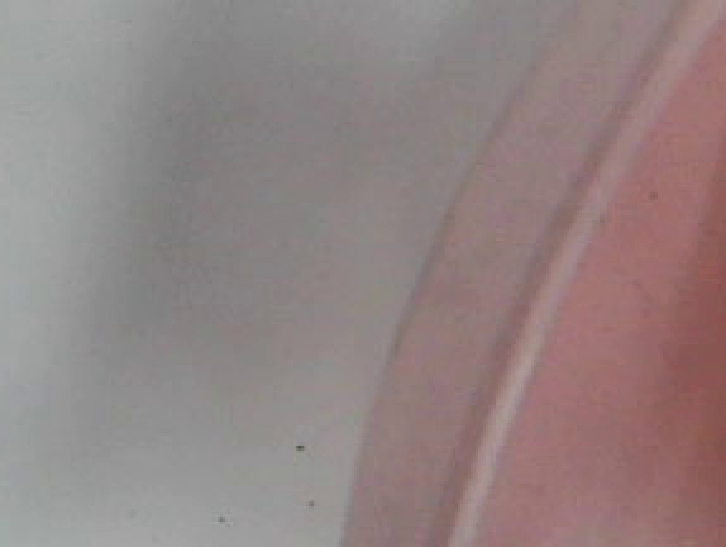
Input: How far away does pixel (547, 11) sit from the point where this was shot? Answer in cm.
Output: 22.3 cm
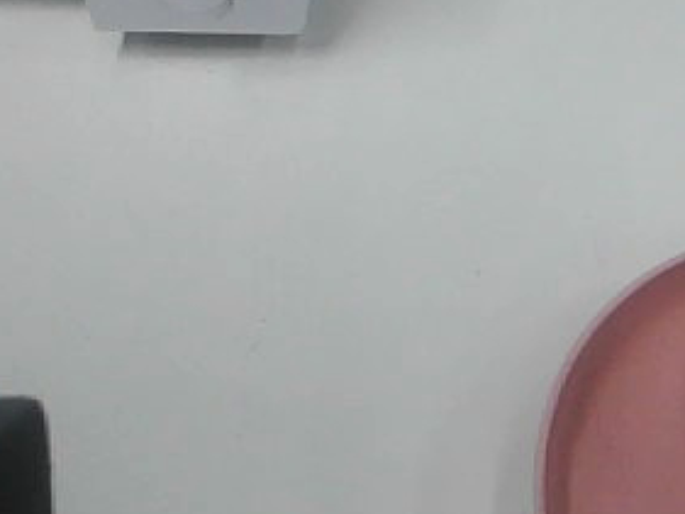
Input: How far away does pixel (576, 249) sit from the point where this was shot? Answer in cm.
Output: 44.3 cm
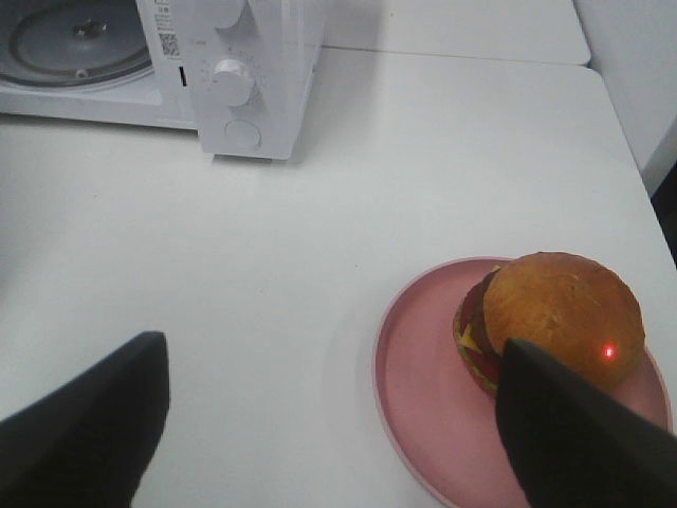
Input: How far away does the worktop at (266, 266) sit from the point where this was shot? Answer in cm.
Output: 46.4 cm
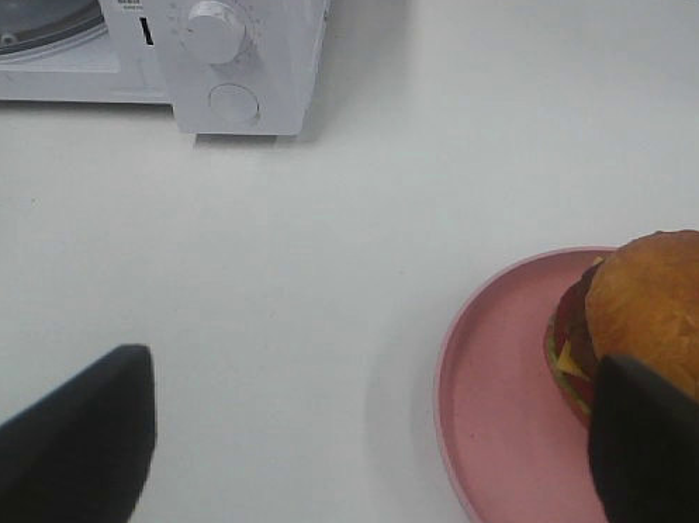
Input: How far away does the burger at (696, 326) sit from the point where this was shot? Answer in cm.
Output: 29.1 cm
